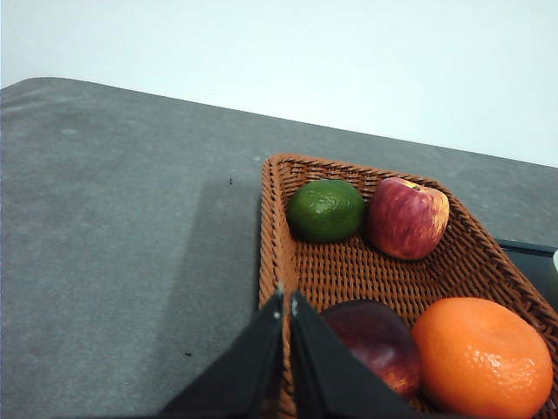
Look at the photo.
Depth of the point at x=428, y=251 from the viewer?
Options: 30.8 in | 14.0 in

14.0 in

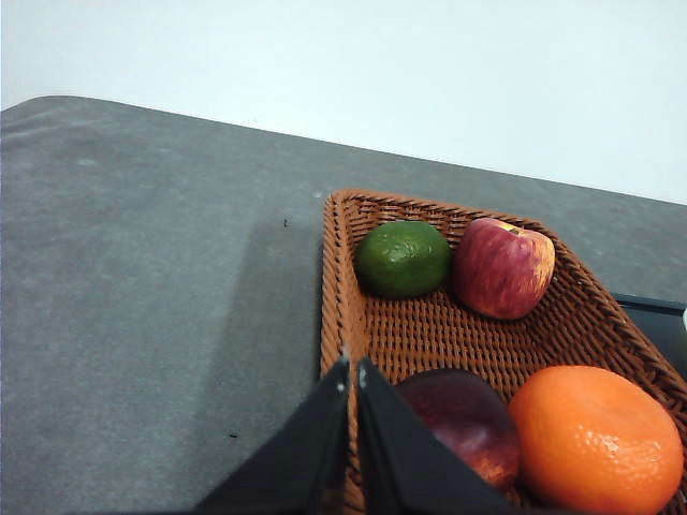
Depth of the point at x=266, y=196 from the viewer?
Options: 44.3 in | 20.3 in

20.3 in

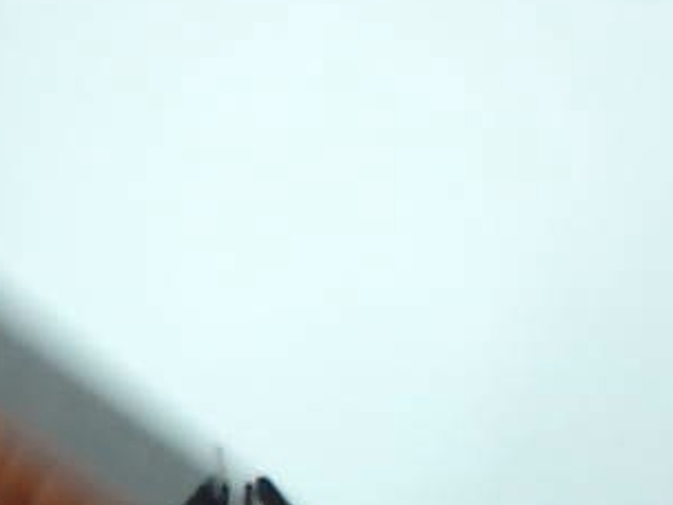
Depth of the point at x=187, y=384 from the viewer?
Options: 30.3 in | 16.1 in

30.3 in

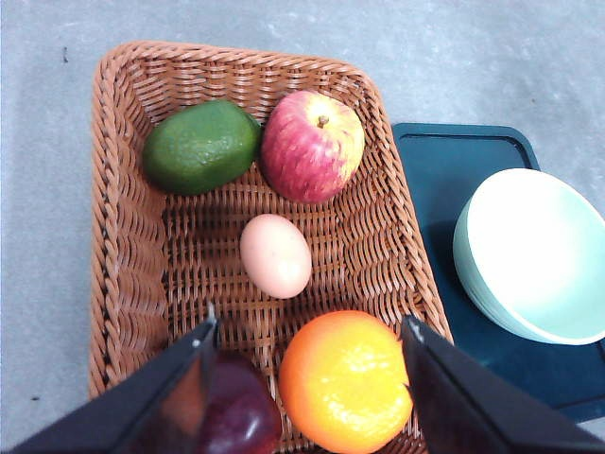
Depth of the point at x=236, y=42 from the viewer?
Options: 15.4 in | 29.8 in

15.4 in

